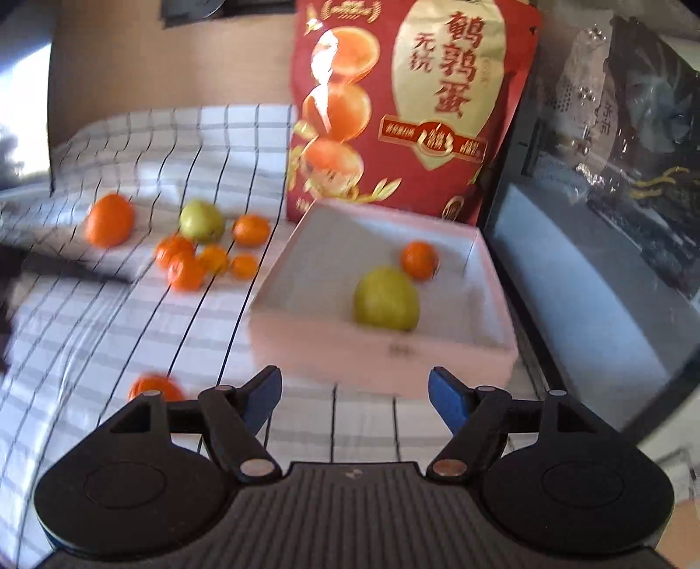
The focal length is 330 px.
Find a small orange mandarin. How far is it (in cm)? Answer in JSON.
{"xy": [419, 260], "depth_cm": 35.7}
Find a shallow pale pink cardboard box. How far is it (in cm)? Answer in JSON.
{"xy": [376, 355], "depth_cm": 22.3}
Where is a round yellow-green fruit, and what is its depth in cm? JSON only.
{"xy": [385, 299], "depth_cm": 26.7}
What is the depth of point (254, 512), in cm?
4.4
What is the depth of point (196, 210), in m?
0.359
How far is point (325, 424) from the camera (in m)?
0.229
